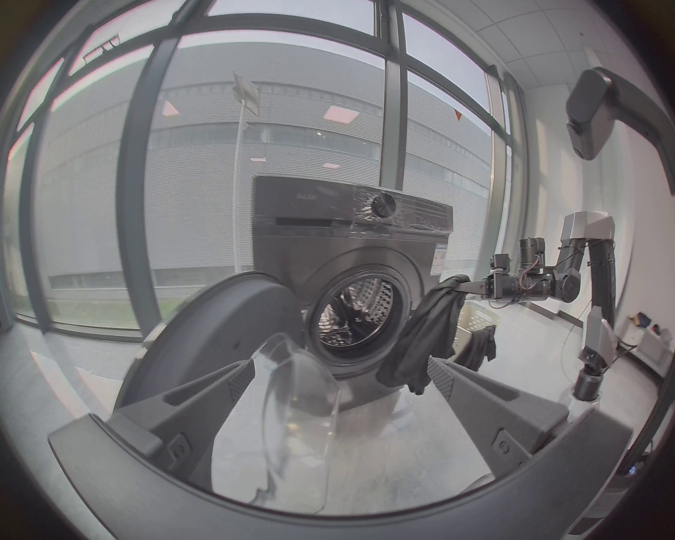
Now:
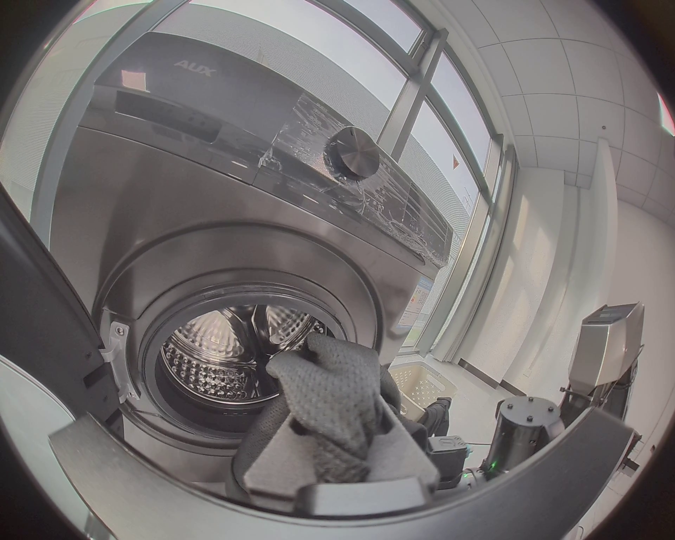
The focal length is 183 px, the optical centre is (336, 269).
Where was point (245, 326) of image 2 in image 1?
[339, 302]
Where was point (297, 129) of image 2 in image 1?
[358, 207]
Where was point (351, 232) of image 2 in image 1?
[392, 238]
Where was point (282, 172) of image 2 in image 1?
[359, 227]
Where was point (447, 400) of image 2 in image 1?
[493, 327]
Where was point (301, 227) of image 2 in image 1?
[371, 245]
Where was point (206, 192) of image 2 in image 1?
[334, 246]
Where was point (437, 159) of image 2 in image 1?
[440, 119]
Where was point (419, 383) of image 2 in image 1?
[471, 319]
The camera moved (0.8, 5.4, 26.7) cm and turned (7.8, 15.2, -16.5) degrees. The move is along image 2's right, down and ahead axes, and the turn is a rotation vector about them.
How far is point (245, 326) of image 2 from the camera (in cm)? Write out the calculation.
In image 1: (339, 302)
Lens distortion: too large to triangulate
Depth by eye ≈ 47.6 cm
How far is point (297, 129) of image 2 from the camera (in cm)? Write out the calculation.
In image 1: (358, 207)
Lens distortion: too large to triangulate
Depth by eye ≈ 14.6 cm
